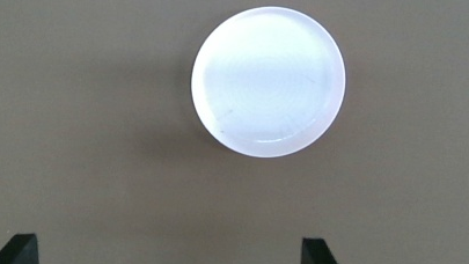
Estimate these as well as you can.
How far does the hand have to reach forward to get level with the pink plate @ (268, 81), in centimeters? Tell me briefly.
39.4 cm along the approach axis.
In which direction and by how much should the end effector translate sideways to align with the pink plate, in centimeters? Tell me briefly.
9.4 cm to the right, approximately.
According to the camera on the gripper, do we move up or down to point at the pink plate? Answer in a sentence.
It's up.
